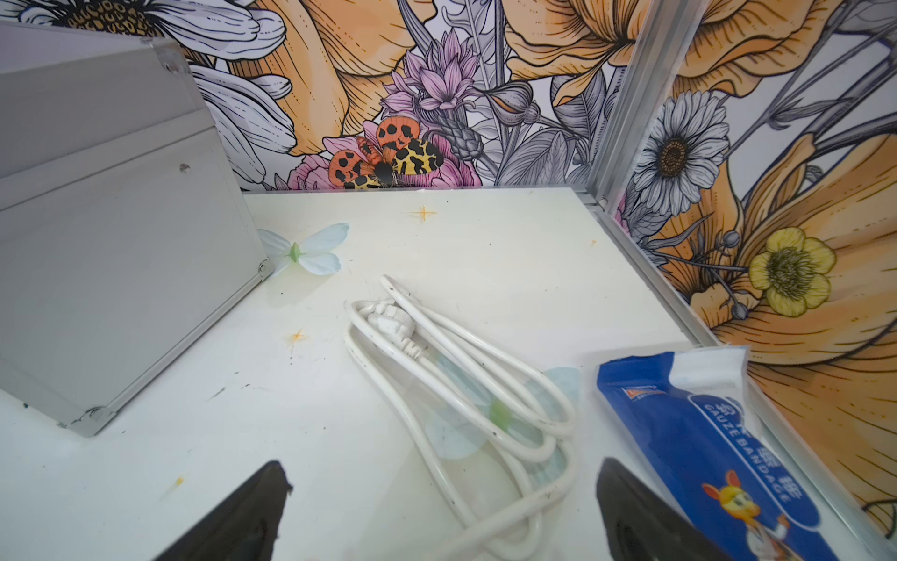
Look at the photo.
Query: Estimate the sideways and vertical offset of the silver first-aid case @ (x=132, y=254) from the gripper's line of sight.
1: 183mm to the left, 25mm up
2: 183mm to the left, 25mm down
3: 183mm to the right, 25mm up
4: 183mm to the right, 25mm down
Result: 1
Query: distance camera the silver first-aid case
1: 184mm
2: 350mm
Result: 1
